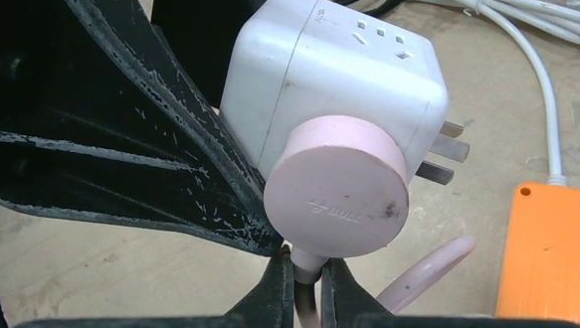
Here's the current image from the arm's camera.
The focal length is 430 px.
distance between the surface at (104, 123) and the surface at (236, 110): 33 millimeters
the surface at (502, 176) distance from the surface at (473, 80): 95 millimeters
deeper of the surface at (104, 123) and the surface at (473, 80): the surface at (473, 80)
